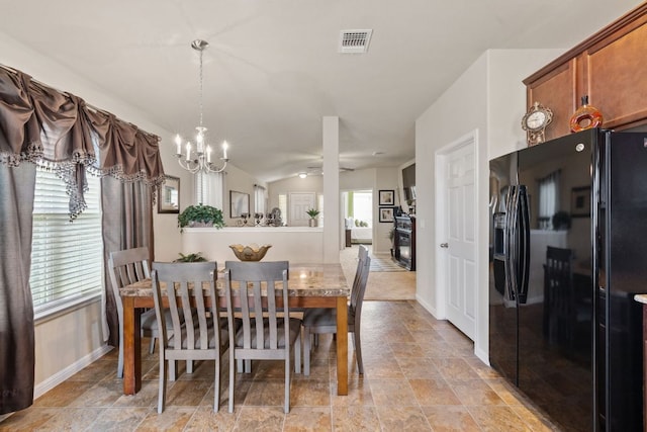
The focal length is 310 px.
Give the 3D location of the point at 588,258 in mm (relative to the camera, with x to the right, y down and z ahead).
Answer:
(1361, 218, 1599)

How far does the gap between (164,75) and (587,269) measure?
334 centimetres

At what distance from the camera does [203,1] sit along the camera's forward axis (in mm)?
1852

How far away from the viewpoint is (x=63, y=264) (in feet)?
8.43

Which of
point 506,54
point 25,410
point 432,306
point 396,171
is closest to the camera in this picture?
point 25,410

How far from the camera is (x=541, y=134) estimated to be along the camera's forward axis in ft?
7.25

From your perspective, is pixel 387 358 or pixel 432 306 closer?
pixel 387 358

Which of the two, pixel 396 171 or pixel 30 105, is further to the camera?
pixel 396 171

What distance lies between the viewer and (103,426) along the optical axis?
190 centimetres

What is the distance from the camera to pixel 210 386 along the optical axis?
2340 millimetres

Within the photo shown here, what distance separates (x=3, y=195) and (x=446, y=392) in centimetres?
314

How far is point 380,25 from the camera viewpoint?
2.13 metres

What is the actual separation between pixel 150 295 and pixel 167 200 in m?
2.24

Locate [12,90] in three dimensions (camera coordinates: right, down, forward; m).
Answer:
(-1.81, -0.73, 1.81)

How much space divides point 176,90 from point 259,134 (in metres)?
1.78

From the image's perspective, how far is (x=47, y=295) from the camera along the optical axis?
7.89 feet

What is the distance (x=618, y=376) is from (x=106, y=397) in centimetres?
311

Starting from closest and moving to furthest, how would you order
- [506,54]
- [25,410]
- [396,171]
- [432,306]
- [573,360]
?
[573,360] < [25,410] < [506,54] < [432,306] < [396,171]

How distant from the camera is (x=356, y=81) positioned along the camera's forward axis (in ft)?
9.88

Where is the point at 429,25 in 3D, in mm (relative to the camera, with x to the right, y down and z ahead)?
(726, -1305, 2141)

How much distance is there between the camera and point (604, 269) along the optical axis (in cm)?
155

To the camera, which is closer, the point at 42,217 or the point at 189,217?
the point at 42,217

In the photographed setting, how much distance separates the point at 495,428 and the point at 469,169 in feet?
7.08
